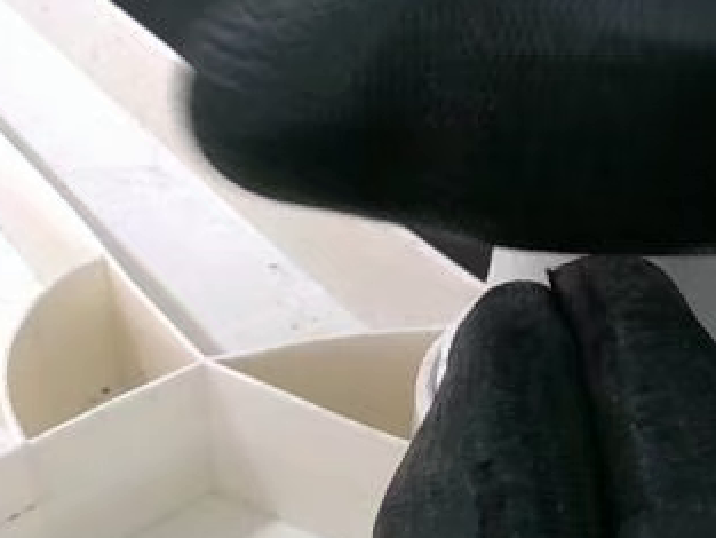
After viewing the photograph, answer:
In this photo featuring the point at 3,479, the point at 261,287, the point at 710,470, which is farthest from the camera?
the point at 261,287

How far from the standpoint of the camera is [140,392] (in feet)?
0.482

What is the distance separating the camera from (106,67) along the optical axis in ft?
0.866

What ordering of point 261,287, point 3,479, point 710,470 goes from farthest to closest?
point 261,287
point 3,479
point 710,470

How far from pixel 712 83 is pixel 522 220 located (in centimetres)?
1.7

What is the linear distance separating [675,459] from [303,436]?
9.2cm

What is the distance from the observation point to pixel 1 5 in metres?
0.312

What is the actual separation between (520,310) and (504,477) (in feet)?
0.074

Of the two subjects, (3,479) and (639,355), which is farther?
(3,479)

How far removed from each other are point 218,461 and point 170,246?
69 mm

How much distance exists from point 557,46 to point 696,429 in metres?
0.029

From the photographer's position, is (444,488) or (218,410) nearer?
(444,488)

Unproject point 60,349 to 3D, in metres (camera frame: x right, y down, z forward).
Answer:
(-0.051, 0.014, 0.172)

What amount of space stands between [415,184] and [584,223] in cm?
1.2

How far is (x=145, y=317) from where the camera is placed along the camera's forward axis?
0.171m

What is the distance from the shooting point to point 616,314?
7.8 centimetres

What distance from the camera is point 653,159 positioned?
0.208 feet

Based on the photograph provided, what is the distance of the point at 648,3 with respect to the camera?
61 mm

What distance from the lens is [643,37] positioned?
61mm

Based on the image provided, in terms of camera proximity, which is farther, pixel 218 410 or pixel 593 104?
pixel 218 410

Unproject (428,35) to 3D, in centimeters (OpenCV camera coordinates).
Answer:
(0.5, -1.6, 6.3)

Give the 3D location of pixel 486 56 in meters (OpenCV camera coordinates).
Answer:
(0.009, -0.015, 0.063)

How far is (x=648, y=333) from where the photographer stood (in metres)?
0.074
